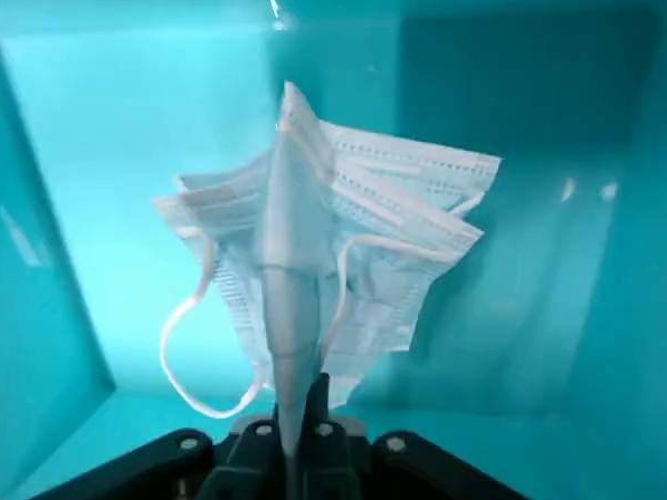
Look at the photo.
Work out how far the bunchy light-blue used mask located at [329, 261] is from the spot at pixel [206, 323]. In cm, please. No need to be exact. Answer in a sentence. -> My estimate is 15 cm.
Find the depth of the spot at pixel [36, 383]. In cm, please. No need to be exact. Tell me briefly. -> Around 24 cm.
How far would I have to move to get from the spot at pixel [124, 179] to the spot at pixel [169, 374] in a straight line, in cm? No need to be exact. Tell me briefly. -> roughly 13 cm
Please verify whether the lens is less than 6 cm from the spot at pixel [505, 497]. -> Nope
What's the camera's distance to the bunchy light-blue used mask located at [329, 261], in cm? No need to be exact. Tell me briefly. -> Approximately 14 cm.
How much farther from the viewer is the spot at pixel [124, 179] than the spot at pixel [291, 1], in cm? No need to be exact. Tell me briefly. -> 4 cm, approximately.
